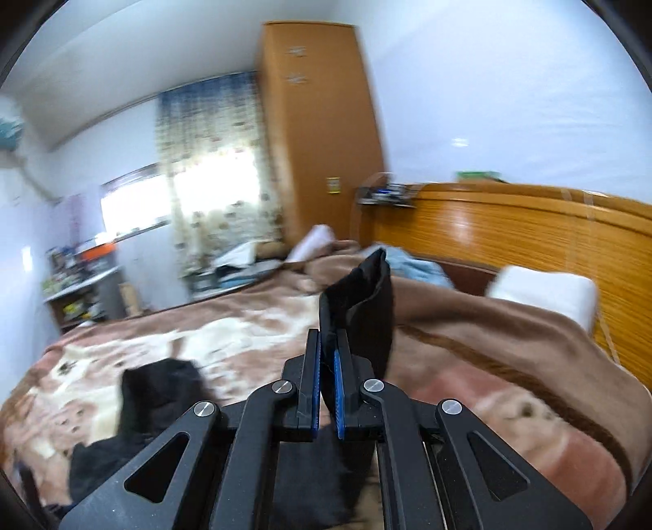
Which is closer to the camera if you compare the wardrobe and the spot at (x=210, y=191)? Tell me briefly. The wardrobe, by the look of it.
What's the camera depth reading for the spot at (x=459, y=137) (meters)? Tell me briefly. 0.784 metres from the camera.
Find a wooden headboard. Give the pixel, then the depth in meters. (x=530, y=228), 0.525 metres
